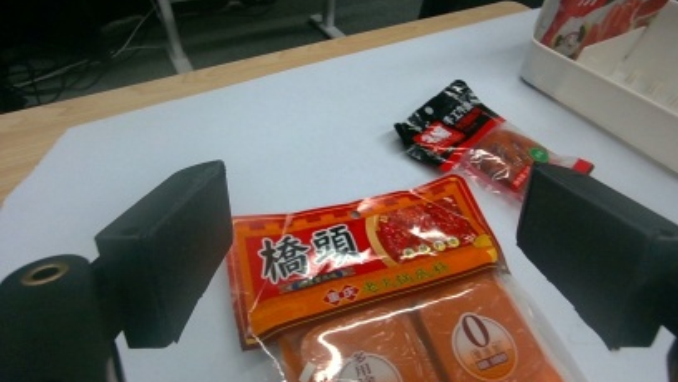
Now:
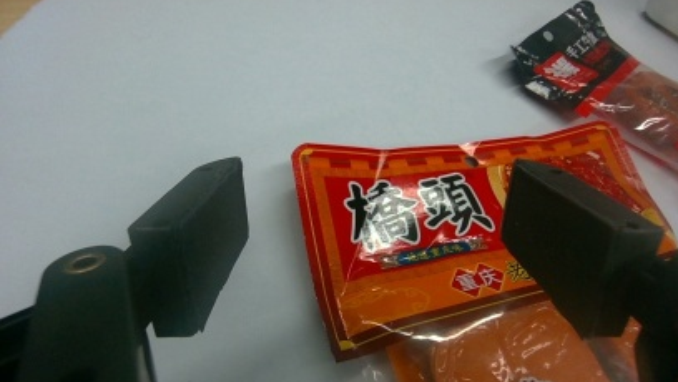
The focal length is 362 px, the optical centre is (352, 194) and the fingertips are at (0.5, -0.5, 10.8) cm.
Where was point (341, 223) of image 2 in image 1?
[255, 266]
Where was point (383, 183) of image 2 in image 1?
[287, 237]
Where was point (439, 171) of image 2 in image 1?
[329, 224]
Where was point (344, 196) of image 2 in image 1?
[258, 248]
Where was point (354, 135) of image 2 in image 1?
[275, 204]
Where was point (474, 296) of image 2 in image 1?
[335, 305]
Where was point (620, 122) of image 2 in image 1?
[481, 170]
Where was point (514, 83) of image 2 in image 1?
[402, 150]
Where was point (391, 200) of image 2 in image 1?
[292, 248]
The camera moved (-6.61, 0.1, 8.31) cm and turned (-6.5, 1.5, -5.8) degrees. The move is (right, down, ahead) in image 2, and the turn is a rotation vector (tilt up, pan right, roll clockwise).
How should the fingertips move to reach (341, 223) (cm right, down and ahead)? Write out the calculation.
Match in image 1: (255, 266)
Lens distortion: small
With the camera's turn undone = (255, 266) rotated by (6.5, -1.5, 5.8) degrees = (242, 214)
Parallax in x = 242 − 341 = -99 px
Pixels from centre = 242 − 352 = -110 px
Depth = (focal length × move right − pixels from centre × move ahead) ÷ parallax = (362 × (-6.61) − (-110) × 8.31) ÷ (-99) = (-2392.82 − (-914.1)) ÷ (-99) = -1478.72 ÷ (-99) = 14.9 cm
Right of the camera = (x − centre x) × depth ÷ focal length = (341 − 352) × 14.9 ÷ 362 = -0.5 cm
Down from the camera = (y − centre y) × depth ÷ focal length = (223 − 194) × 14.9 ÷ 362 = 1.2 cm
Offset = (right, down, depth) − fingertips = (-0.5, 1.2, 14.9) − (0.5, -0.5, 10.8) = (-1.0, 1.7, 4.1) cm
Would closing now pinch that exact spot? no
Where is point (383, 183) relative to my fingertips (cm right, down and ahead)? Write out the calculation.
Match in image 1: (287, 237)
Lens distortion: small
With the camera's turn undone = (287, 237) rotated by (6.5, -1.5, 5.8) degrees = (276, 189)
Parallax in x = 276 − 383 = -107 px
Pixels from centre = 276 − 352 = -76 px
Depth = (focal length × move right − pixels from centre × move ahead) ÷ parallax = (362 × (-6.61) − (-76) × 8.31) ÷ (-107) = (-2392.82 − (-631.56)) ÷ (-107) = -1761.26 ÷ (-107) = 16.5 cm
Right of the camera = (x − centre x) × depth ÷ focal length = (383 − 352) × 16.5 ÷ 362 = 1.4 cm
Down from the camera = (y − centre y) × depth ÷ focal length = (183 − 194) × 16.5 ÷ 362 = -0.5 cm
Offset = (right, down, depth) − fingertips = (1.4, -0.5, 16.5) − (0.5, -0.5, 10.8) = (0.9, 0.0, 5.7) cm
Would closing now pinch that exact spot? no
